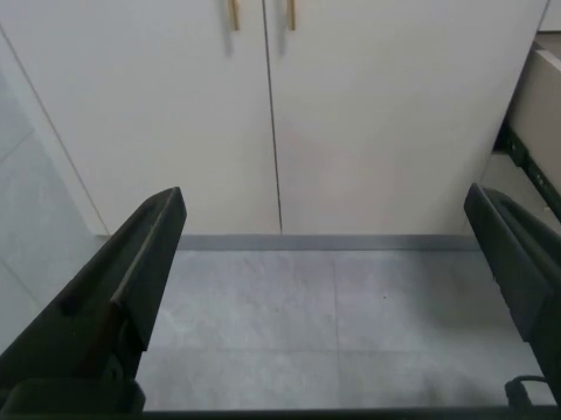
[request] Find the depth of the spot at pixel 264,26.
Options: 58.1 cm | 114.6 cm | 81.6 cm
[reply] 58.1 cm
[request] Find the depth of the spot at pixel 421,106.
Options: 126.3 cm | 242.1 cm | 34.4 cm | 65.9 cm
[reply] 65.9 cm
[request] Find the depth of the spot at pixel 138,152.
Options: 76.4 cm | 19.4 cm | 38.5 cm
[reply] 76.4 cm
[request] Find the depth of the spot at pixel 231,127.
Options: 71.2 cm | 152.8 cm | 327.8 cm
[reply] 71.2 cm
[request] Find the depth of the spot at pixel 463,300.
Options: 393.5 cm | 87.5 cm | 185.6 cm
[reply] 87.5 cm
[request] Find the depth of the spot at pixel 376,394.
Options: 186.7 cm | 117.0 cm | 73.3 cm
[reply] 73.3 cm
